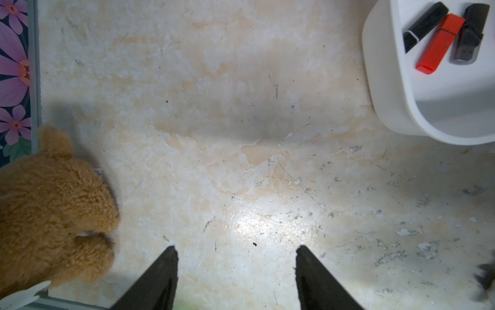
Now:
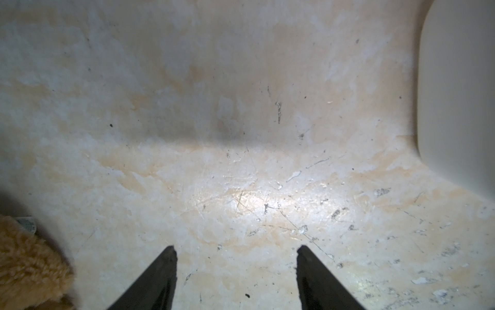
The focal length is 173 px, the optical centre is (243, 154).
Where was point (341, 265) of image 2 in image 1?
[332, 215]
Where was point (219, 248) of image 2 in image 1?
[233, 197]
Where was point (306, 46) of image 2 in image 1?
[292, 50]
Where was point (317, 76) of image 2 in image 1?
[300, 67]
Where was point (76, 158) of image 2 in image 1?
[140, 124]
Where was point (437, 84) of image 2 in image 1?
[371, 62]
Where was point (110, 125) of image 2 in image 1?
[166, 101]
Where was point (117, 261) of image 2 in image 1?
[154, 208]
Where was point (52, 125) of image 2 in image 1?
[130, 102]
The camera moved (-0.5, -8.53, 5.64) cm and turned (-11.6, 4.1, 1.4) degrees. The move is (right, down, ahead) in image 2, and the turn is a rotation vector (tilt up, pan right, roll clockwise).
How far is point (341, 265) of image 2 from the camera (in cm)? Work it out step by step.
Same point in image 1: (332, 215)
Lens distortion: small, but non-square pixels can throw off triangulation
Estimated depth ≈ 18.0 cm
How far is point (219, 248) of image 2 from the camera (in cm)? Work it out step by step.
Same point in image 1: (233, 197)
Lens distortion: small, but non-square pixels can throw off triangulation
Estimated depth ≈ 18.0 cm
